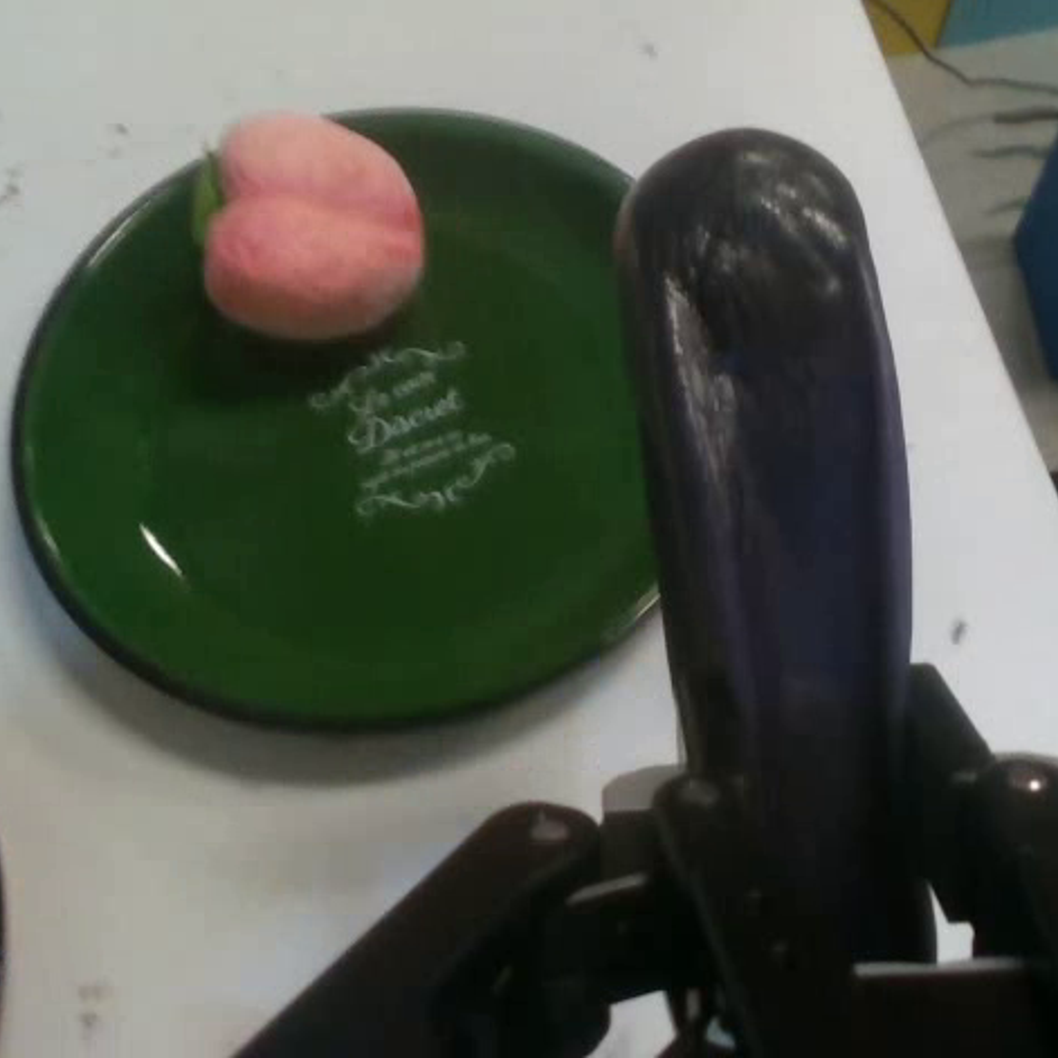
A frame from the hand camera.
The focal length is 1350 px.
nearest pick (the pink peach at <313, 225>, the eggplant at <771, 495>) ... the eggplant
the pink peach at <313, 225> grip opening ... 7.0 centimeters
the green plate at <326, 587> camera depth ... 40.8 centimeters
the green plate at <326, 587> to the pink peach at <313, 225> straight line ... 11.1 centimeters
